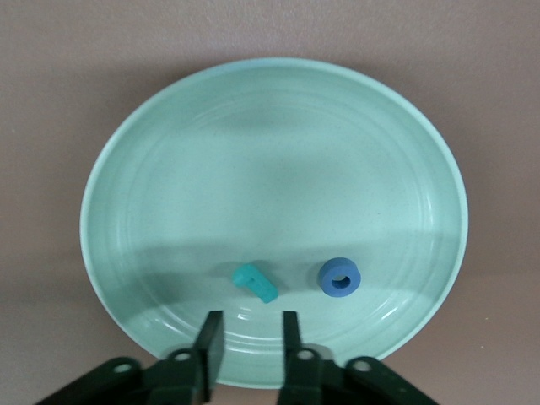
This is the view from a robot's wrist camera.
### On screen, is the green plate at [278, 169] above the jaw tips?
yes

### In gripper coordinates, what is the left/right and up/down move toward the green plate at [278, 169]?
0.5 inches right / 3.2 inches up

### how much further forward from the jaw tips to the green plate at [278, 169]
0.6 inches

